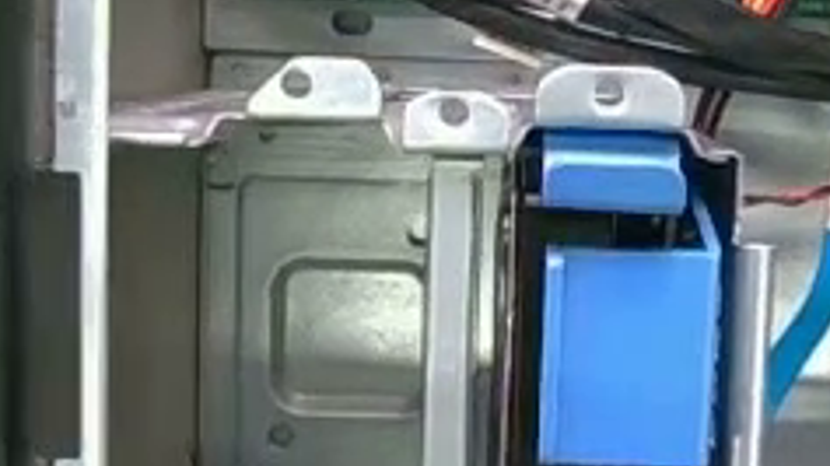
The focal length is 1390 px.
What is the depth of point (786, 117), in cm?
27.5
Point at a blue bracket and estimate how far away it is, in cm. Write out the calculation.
Pixel: (632, 317)
Edges: (627, 464), (631, 134)
Apparent size = √((631 - 627)² + (464 - 134)²) = 330 px
True size ≈ 4.0 cm
Depth = focal length × true size / apparent size = 1390 × 4.0 / 330 = 16.8 cm
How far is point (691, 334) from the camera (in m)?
0.168
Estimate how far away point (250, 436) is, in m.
0.320
